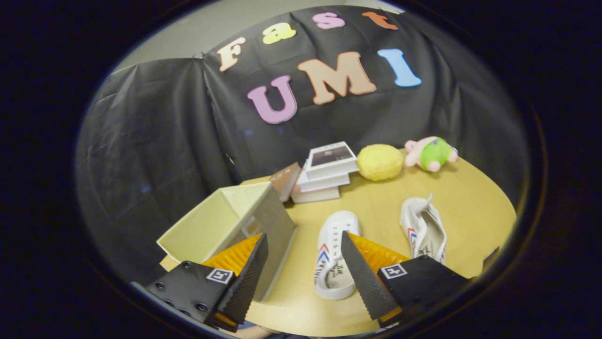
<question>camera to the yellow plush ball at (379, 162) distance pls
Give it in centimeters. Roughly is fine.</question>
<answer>The depth is 46 centimetres.</answer>
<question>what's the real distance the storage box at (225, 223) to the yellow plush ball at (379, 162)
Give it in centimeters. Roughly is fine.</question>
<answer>It's about 53 centimetres.</answer>
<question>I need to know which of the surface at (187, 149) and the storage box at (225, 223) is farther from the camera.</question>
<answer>The surface at (187, 149) is more distant.</answer>
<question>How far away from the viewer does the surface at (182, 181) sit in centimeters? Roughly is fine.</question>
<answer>I'd estimate 73 centimetres.</answer>
